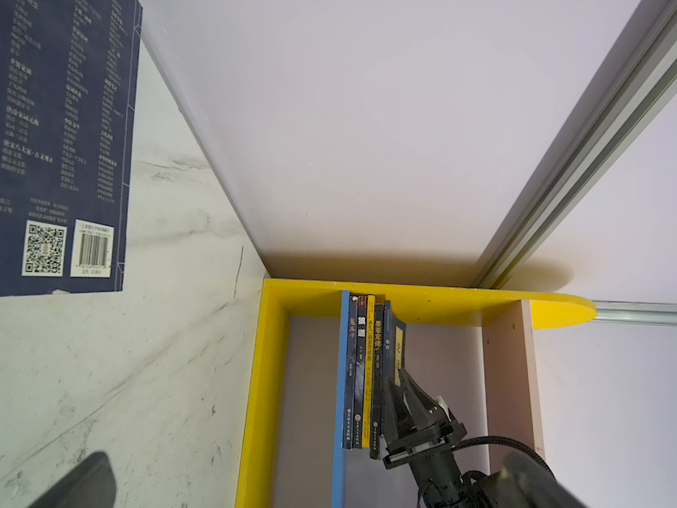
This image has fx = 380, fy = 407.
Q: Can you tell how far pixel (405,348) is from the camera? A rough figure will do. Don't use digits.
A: Seventy-two centimetres
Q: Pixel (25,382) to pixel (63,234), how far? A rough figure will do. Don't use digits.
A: Seven centimetres
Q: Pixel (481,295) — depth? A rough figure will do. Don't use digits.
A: Sixty-two centimetres
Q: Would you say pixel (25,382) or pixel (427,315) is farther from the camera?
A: Pixel (427,315)
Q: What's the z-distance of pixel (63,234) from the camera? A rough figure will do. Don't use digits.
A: Twenty centimetres
